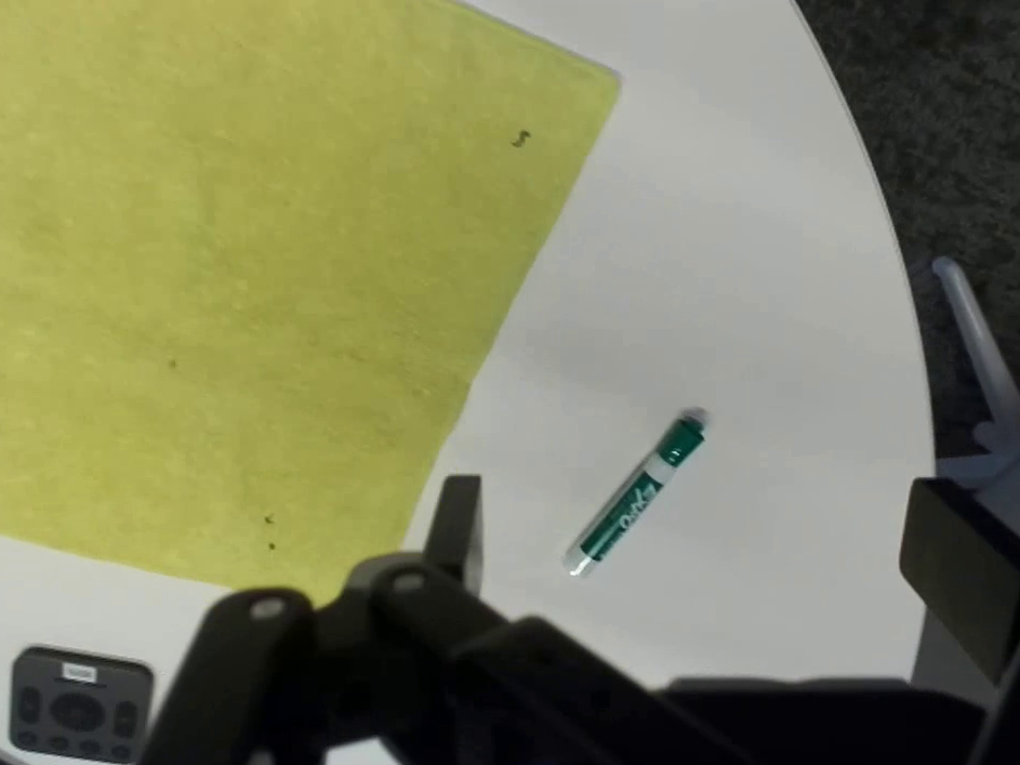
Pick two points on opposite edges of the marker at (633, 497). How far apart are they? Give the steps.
Physical size ≈ 13.2 cm
Opposite edges: (569, 574), (703, 414)
Size in the image = sqrt((703 - 569)^2 + (574 - 414)^2) = 209 px
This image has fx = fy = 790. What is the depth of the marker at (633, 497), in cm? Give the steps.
Distance = focal length * physical size / size in the image = 790 * 13.2 / 209 = 49.9 cm
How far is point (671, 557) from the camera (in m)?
0.50
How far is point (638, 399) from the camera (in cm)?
45.4
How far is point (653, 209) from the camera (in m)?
0.41
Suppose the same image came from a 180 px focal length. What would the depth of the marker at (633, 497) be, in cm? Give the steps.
Distance = focal length * physical size / size in the image = 180 * 13.2 / 209 = 11.4 cm
